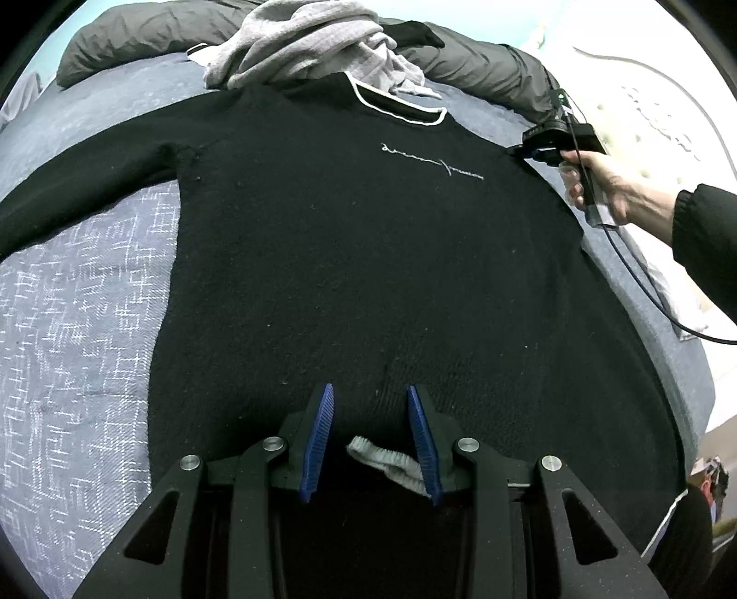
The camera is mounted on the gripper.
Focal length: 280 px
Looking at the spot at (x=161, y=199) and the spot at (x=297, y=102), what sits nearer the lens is the spot at (x=161, y=199).
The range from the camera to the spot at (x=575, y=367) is 16.5 cm.
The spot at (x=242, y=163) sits 16.0 cm from the camera.
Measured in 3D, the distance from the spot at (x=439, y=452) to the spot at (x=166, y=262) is 15.4 cm.
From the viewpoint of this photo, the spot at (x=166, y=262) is 12.2 cm away.
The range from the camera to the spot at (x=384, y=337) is 13.6 cm.
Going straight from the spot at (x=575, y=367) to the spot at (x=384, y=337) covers 15.0 cm.
